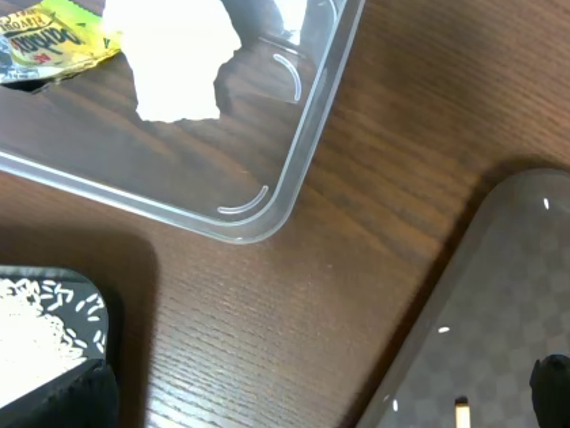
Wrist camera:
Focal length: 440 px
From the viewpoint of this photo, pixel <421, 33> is 0.27 m away.
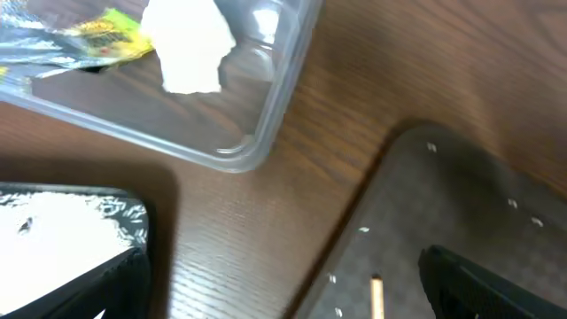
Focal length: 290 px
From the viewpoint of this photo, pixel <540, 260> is 0.27 m away.
